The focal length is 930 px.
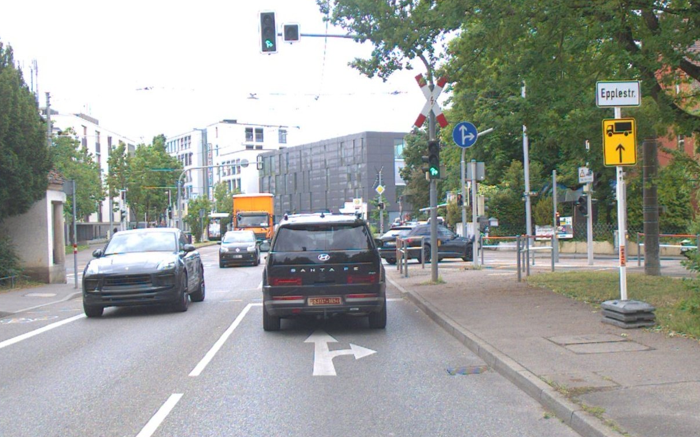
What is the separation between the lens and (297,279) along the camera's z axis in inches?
515

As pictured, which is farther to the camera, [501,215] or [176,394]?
[501,215]

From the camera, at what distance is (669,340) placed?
10.5 meters

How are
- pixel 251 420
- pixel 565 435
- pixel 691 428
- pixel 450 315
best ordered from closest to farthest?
pixel 691 428 < pixel 565 435 < pixel 251 420 < pixel 450 315

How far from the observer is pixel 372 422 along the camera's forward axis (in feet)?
24.6

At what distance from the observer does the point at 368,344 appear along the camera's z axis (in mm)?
12456

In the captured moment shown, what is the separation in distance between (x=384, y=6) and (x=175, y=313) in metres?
7.05

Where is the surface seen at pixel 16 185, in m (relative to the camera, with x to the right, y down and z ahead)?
(-9.51, -0.91, 26.54)

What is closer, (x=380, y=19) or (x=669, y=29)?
(x=669, y=29)

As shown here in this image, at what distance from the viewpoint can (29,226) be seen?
29823 mm

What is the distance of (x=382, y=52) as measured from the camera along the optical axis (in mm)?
20223

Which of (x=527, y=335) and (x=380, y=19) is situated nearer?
(x=527, y=335)

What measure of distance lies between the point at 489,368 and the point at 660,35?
785 centimetres

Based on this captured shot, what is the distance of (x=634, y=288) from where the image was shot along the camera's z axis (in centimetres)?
1731

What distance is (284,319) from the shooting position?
46.0 ft

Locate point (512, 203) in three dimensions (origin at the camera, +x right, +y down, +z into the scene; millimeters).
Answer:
(8797, -769, 50492)

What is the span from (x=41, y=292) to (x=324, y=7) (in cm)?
1273

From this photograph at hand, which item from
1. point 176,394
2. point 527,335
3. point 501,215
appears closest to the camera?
point 176,394

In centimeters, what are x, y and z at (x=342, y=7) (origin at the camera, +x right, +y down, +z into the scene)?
(-14, -381, 1773)

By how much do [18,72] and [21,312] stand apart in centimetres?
1110

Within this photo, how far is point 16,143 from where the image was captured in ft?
86.5

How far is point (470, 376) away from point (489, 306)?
550 centimetres

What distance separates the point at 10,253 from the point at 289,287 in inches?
673
